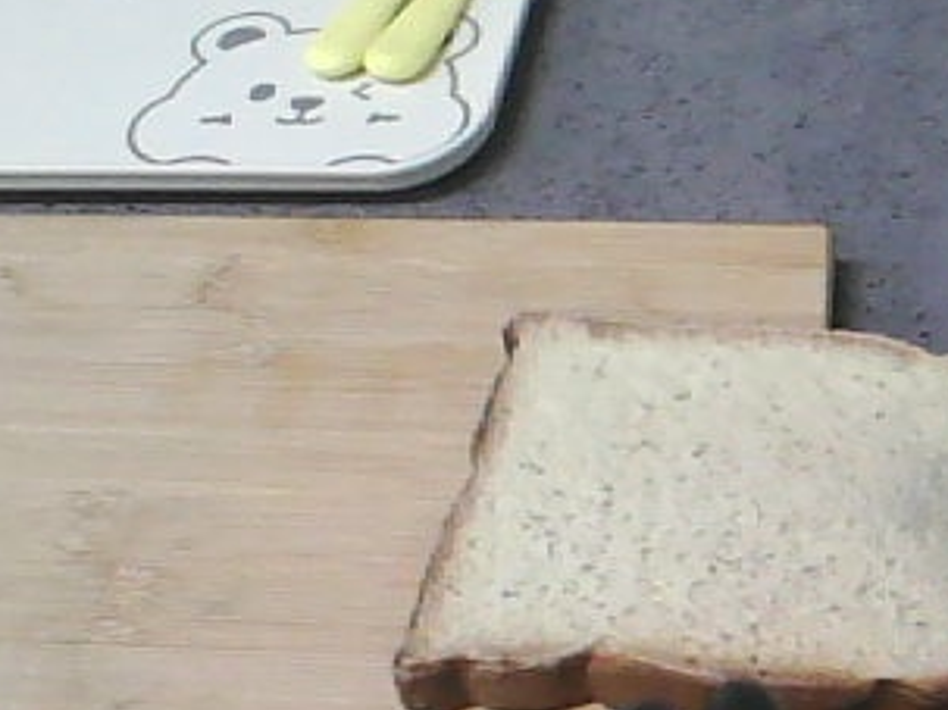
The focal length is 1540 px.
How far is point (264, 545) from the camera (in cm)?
36.6
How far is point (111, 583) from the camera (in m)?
0.361
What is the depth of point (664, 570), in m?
0.330
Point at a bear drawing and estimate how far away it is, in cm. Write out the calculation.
Position in the image: (248, 107)
Edges: (171, 87), (459, 96)
Apparent span = √((459 - 171)² + (96 - 87)²) = 288 px
True span ≈ 10.2 cm
Depth = focal length × true span / apparent span = 1540 × 10.2 / 288 = 54.5 cm
